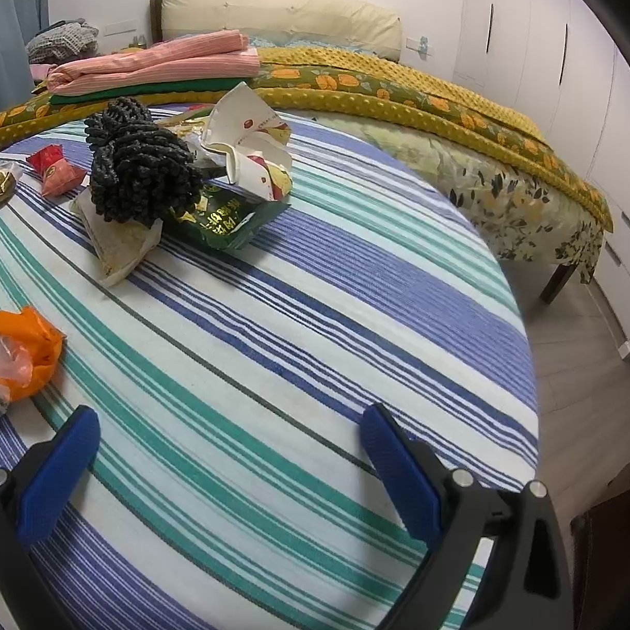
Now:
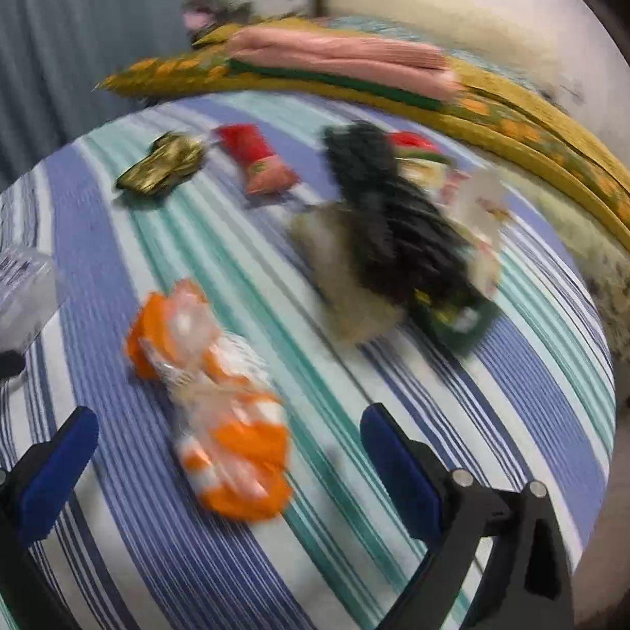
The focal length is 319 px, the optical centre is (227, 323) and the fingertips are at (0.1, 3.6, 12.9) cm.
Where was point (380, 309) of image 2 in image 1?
[130, 234]
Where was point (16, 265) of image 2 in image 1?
out of view
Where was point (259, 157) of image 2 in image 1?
[50, 164]
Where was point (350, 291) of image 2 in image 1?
[104, 231]
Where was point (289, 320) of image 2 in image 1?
[67, 280]
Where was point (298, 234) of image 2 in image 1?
[77, 212]
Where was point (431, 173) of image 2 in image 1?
[201, 124]
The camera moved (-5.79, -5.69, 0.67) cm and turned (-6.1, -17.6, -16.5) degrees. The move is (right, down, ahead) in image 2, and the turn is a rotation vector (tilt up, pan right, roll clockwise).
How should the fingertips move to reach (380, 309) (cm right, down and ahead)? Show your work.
Same point in image 1: (130, 234)
Lens distortion: large, but it has little effect on this depth
Without the rotation = (130, 234) rotated by (6.1, 17.6, 16.5) degrees = (262, 190)
Shift in y = 190 - 309 = -119 px
Pixels from centre = 190 - 323 = -133 px
Depth = (focal length * move down - pixels from centre * move ahead) / shift = (319 * (-5.69) - (-133) * 0.67) / (-119) = (-1815.11 - (-89.11)) / (-119) = -1726 / (-119) = 14.5 cm
Right of the camera ≈ 7.6 cm
Down from the camera ≈ -0.7 cm
From the fingertips = (right, down, depth) - fingertips = (7.6, -0.7, 14.5) - (0.1, 3.6, 12.9) = (7.5, -4.3, 1.6) cm
Would closing now pinch that exact spot? no
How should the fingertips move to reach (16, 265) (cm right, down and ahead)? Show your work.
Same point in image 1: out of view, so can't triangulate
Estimated depth ≈ 16.9 cm
Right of the camera ≈ -13.5 cm
Down from the camera ≈ -3.7 cm
From the fingertips = (right, down, depth) - fingertips = (-13.5, -3.7, 16.9) - (0.1, 3.6, 12.9) = (-13.6, -7.3, 4.0) cm
Would closing now pinch that exact spot? no
